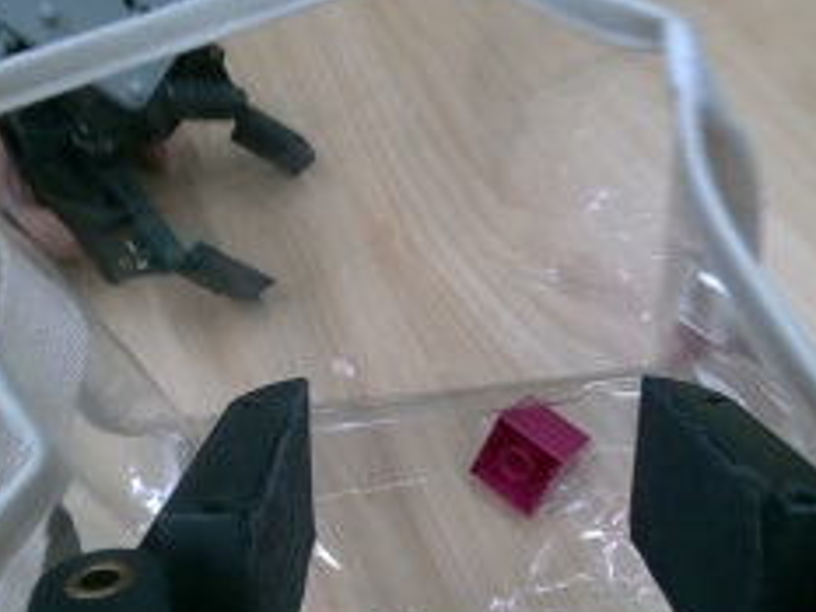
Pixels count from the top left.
### What gripper opening do I need for the magenta toy brick (cm)?
about 3.1 centimetres

### Please report the distance between the lens and the magenta toy brick. I need it in cm.
about 30.5 centimetres

